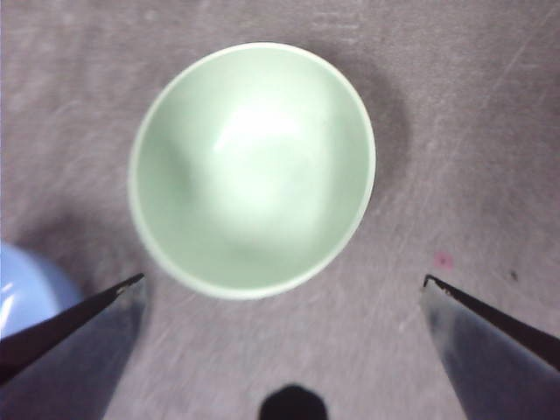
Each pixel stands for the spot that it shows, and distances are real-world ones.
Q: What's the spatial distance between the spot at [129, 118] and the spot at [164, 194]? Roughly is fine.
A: 4in
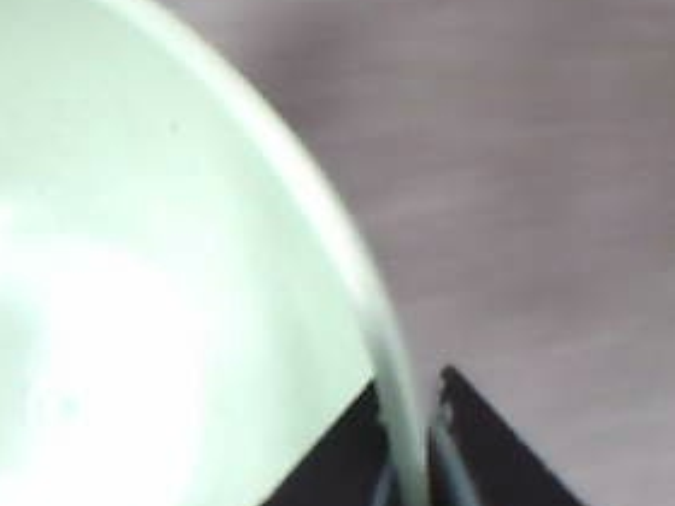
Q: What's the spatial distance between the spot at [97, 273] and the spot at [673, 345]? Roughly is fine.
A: 5in
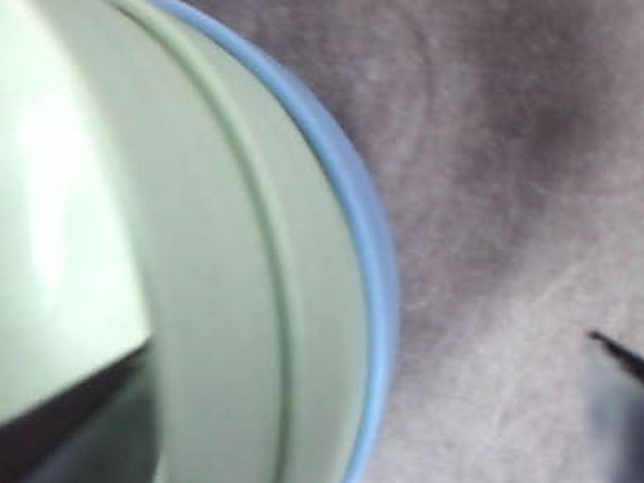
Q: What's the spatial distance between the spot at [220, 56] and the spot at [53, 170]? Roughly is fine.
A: 3in
